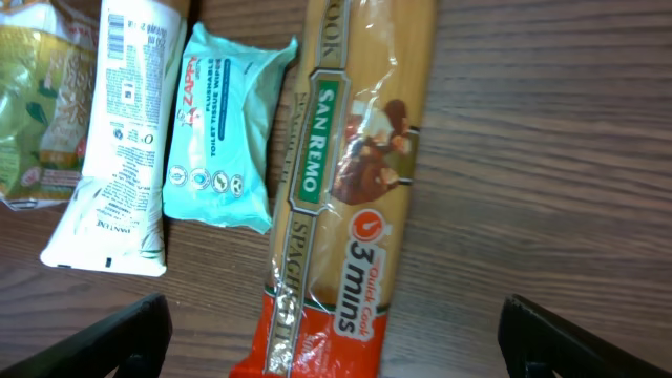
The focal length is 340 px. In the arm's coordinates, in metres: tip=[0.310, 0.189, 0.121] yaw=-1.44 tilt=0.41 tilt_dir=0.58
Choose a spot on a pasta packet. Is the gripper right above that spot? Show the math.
Pasta packet: at (343, 193)
Where the gripper would land: (365, 239)
Offset right in the picture ≈ -0.012 m
Offset up in the picture ≈ 0.026 m
Picture right, in the arm's axes = (cos(yaw), sin(yaw)) = (cos(-1.44), sin(-1.44)) = (0.130, -0.991)
Picture up, in the arm's axes = (-sin(yaw), cos(yaw)) = (0.991, 0.130)
Move = offset right × picture right + offset up × picture up = -0.012 × (0.130, -0.991) + 0.026 × (0.991, 0.130) = (0.024, 0.015) m
New position = tip + move = (0.310, 0.189) + (0.024, 0.015) = (0.334, 0.204) m
Length of the move = √(0.024² + 0.015²) = 0.028 m
Lined up (within 0.02 m)? 0.028 ≥ 0.02, so no
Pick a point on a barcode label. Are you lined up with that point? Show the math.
Barcode label: at (116, 20)
Where the gripper would land: (365, 239)
Offset right in the picture ≈ -0.152 m
Offset up in the picture ≈ 0.129 m
Picture right, in the arm's axes = (cos(yaw), sin(yaw)) = (cos(-1.44), sin(-1.44)) = (0.130, -0.991)
Picture up, in the arm's axes = (-sin(yaw), cos(yaw)) = (0.991, 0.130)
Move = offset right × picture right + offset up × picture up = -0.152 × (0.130, -0.991) + 0.129 × (0.991, 0.130) = (0.108, 0.167) m
New position = tip + move = (0.310, 0.189) + (0.108, 0.167) = (0.418, 0.356) m
Length of the move = √(0.108² + 0.167²) = 0.199 m
Lined up (within 0.02 m)? 0.199 ≥ 0.02, so no
